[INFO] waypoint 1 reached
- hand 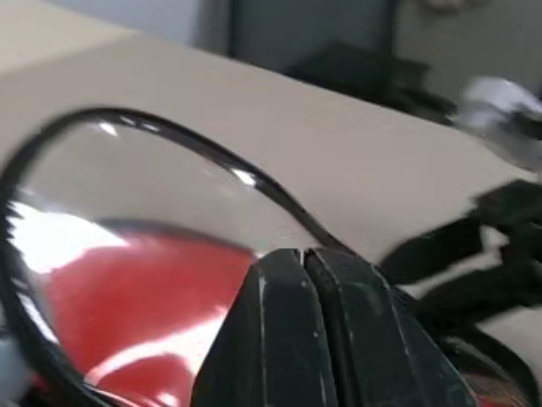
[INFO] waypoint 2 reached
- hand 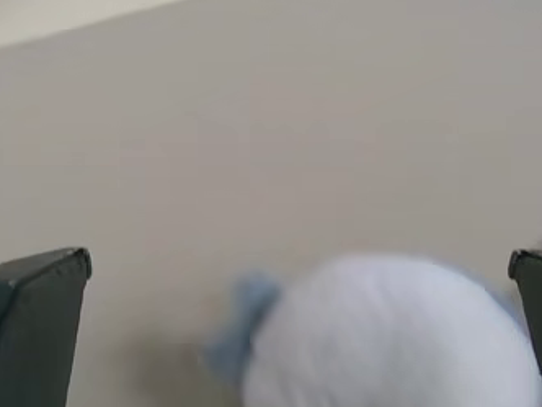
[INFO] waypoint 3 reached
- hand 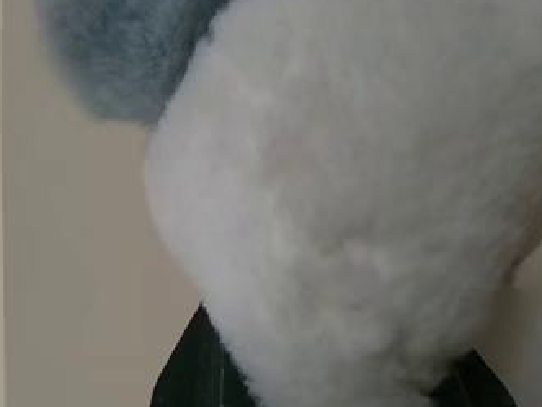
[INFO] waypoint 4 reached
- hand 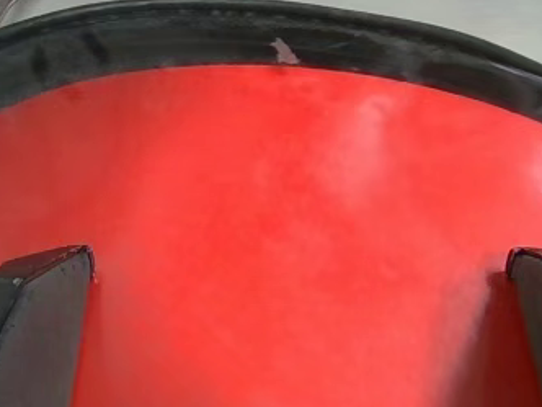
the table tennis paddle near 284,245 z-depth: 11.1 cm
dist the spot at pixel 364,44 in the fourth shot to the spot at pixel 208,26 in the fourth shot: 3.3 cm
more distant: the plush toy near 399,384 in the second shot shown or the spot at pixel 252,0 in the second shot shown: The spot at pixel 252,0 in the second shot shown
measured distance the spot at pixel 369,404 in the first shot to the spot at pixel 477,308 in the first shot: 26.5 cm
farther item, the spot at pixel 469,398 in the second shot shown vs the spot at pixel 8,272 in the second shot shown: The spot at pixel 469,398 in the second shot shown
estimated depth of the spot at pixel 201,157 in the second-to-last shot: 6.4 cm
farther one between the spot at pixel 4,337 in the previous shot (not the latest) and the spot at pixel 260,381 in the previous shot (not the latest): The spot at pixel 4,337 in the previous shot (not the latest)
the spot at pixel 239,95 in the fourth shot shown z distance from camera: 12.9 cm
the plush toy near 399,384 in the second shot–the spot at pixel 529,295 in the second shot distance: 5.9 cm
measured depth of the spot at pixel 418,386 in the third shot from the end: 15.0 cm
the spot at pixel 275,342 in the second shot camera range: 17.4 cm
